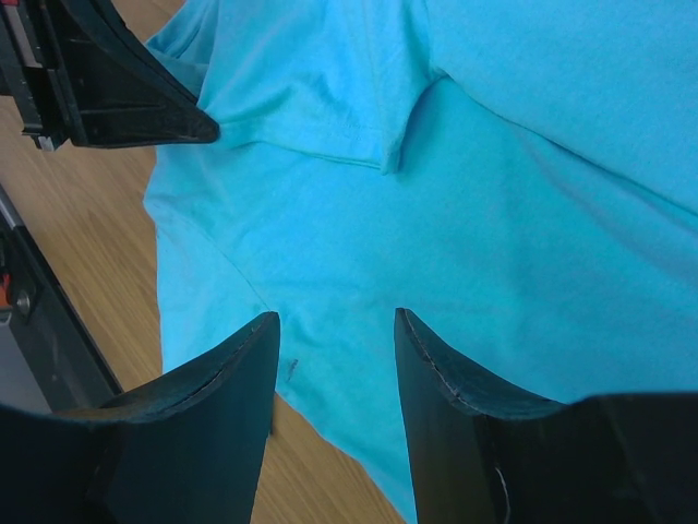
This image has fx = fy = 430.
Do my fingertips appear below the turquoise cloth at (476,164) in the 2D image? yes
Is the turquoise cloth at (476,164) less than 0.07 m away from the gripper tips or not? no
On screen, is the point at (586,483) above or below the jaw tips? below
